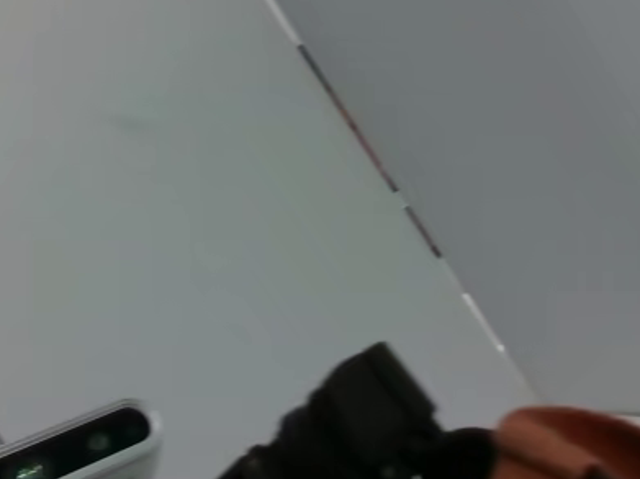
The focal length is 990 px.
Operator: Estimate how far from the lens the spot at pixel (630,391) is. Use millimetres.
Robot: Close to 801 millimetres.
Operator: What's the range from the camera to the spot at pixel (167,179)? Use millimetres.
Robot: 840 millimetres from the camera.
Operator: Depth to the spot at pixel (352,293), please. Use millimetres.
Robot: Close to 882 millimetres.
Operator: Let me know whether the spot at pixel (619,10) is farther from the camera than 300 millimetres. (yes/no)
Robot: Yes.
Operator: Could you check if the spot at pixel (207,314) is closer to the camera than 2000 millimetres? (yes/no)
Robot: Yes.
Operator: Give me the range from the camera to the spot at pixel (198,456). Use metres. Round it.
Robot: 0.83 metres, roughly.
